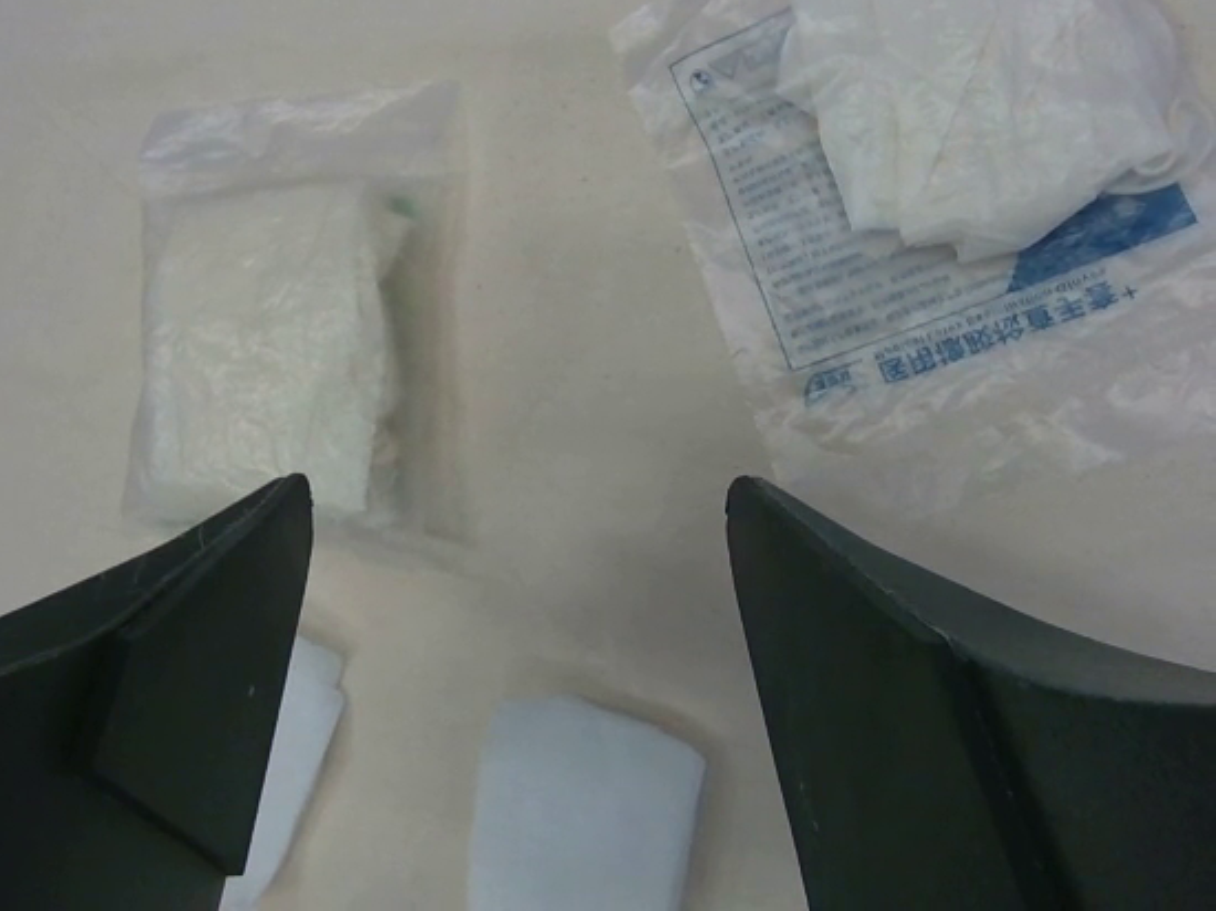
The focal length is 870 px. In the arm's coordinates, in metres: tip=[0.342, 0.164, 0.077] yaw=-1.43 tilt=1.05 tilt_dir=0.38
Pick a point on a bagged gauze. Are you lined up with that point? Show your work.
Bagged gauze: at (982, 65)
Going straight down, the gripper lands at: (617, 499)
Gap right in the picture ≈ 0.081 m
Gap up in the picture ≈ 0.085 m
Picture right, in the arm's axes = (cos(yaw), sin(yaw)) = (cos(-1.43), sin(-1.43)) = (0.140, -0.990)
Picture up, in the arm's axes = (-sin(yaw), cos(yaw)) = (0.990, 0.140)
Move = gap right · picture right + gap up · picture up = 0.081 · (0.140, -0.990) + 0.085 · (0.990, 0.140) = (0.095, -0.068) m
New position = tip + move = (0.342, 0.164) + (0.095, -0.068) = (0.437, 0.096) m
Length of the move = √(0.095² + (-0.068)²) = 0.117 m
Lined up (within 0.02 m)? 0.117 ≥ 0.02, so no
